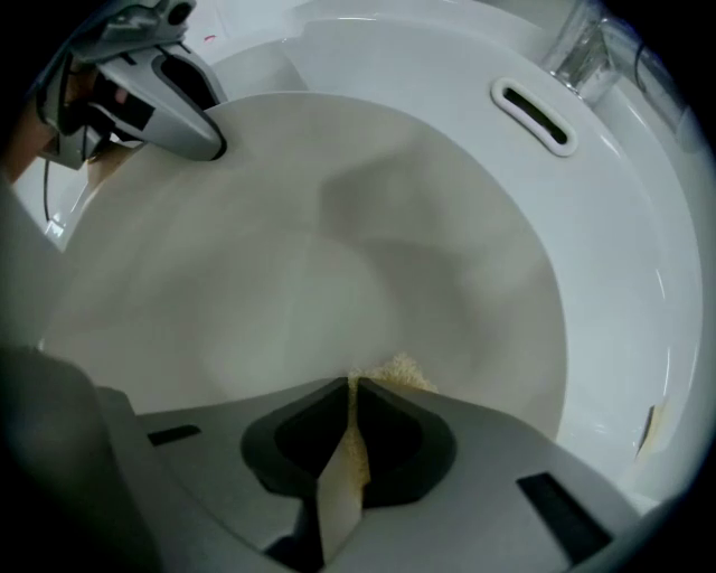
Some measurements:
**How far is point x=379, y=394 from me, looking through this camera? [centimeters] Roughly is fine. Digits only.**
8

**Between point x=511, y=281 and point x=451, y=146, how far is it? [centimeters] Roughly is fine. Digits only.**
9

**How far from point x=402, y=413 is point x=469, y=293? [centimeters] Roughly is fine. Digits only.**
8

**Can you tell how far point x=451, y=146 is from the camera? [centimeters] Roughly is fine. Digits only.**
8

**How far is point x=511, y=281 from me, looking through this camera? [centimeters] Roughly is fine. Digits only.**
7

**How far is point x=200, y=318 from me, looking through this camera? [centimeters] Roughly is fine. Digits only.**
11

**what is the distance from camera to point x=469, y=293 minus the distance to point x=402, y=413
[centimeters] Roughly is fine. Digits only.**
3

**depth of point x=476, y=207
[centimeters] Roughly is fine. Digits only.**
8

